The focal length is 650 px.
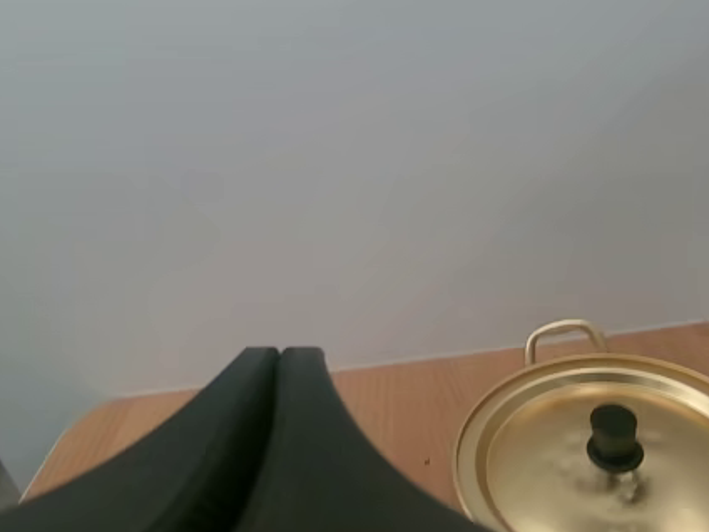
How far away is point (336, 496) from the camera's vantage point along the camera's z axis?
67 millimetres

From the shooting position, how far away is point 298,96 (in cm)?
46.0

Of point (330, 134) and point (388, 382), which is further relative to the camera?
point (388, 382)

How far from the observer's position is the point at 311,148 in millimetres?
482

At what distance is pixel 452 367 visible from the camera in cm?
56.2

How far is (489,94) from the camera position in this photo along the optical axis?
1.493 ft

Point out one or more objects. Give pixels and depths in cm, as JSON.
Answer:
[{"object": "pot", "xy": [632, 484], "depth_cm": 33.3}]

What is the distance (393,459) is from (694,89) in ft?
1.114

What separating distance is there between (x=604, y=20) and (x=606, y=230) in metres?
0.161

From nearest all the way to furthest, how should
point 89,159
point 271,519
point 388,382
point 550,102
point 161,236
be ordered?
1. point 271,519
2. point 550,102
3. point 89,159
4. point 161,236
5. point 388,382

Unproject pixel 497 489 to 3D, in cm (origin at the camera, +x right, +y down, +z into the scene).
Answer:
(7.6, 11.8, 35.6)

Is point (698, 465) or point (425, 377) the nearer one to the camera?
point (698, 465)

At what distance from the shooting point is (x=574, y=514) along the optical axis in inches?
12.95

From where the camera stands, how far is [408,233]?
516mm

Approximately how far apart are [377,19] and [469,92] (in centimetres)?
8.3

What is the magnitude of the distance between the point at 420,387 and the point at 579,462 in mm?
207

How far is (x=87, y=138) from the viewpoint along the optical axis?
48.4 cm

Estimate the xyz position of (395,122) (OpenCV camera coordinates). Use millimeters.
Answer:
(30, -105, 469)
